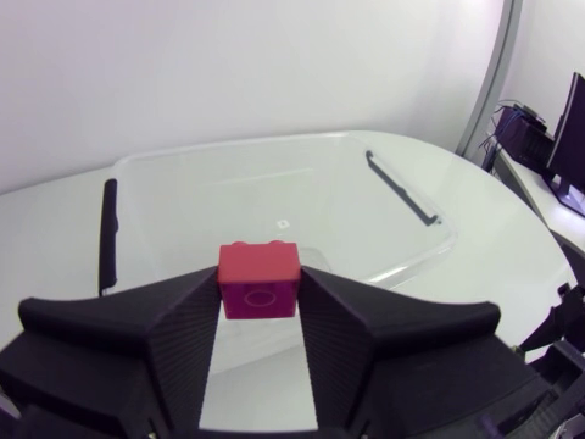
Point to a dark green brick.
I don't see any dark green brick in this image.

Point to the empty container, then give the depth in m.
(368, 232), 0.337 m

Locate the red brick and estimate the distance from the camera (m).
(260, 281), 0.098 m

